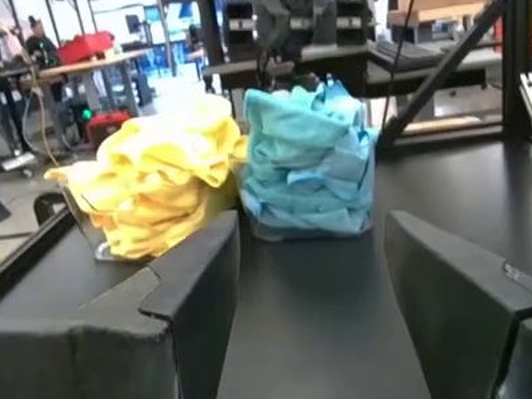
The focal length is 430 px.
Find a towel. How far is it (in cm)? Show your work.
Location: (307, 172)
Opposite edges: (304, 231), (311, 92)
Apparent size = sqrt((311 - 304)**2 + (231 - 92)**2) = 139 px
Physical size ~ 15.5 cm
Distance = focal length * physical size / apparent size = 430 * 15.5 / 139 = 47.9 cm
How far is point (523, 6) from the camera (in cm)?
64.1
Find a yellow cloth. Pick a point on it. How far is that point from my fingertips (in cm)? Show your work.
Where the fingertips would meet: pixel (314, 238), depth ~ 11.0 cm
Yellow cloth: pixel (154, 187), depth ~ 46.5 cm
Ahead = object depth - fingertip depth = 46.5 - 11.0 = 35.5 cm
Right of the fingertips ~ -13.9 cm
Down from the fingertips ~ 0.7 cm
Straight-line distance = sqrt(ahead**2 + right**2 + down**2) = sqrt(35.5**2 + (-13.9)**2 + 0.7**2) = 38.1 cm
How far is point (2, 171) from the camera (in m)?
4.18
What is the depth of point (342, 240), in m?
0.48
